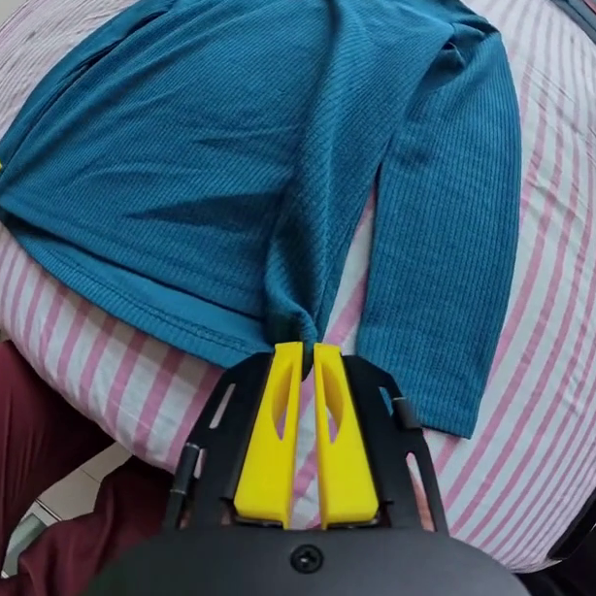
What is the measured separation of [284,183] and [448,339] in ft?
0.563

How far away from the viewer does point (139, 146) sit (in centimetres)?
19.7

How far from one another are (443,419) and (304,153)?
8.93 inches

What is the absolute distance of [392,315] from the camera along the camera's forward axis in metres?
0.198

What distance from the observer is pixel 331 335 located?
7.79 inches

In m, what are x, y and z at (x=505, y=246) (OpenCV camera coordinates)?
(0.179, -0.052, 0.197)

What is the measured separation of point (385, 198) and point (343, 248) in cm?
5.5

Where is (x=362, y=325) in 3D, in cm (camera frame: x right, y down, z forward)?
(4.8, 1.9, 19.5)

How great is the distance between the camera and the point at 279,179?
0.634 feet

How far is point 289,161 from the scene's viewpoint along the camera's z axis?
0.196 metres

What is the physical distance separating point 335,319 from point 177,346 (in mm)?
116

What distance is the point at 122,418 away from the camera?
17.9 centimetres

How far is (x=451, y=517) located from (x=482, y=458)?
64 millimetres

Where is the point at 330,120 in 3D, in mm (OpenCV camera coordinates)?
(24, -137, 189)

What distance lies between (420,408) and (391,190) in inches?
6.70

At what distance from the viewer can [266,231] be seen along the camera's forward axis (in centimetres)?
19.5

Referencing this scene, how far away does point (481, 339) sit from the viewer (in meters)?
0.192

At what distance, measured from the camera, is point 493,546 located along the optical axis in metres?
0.166
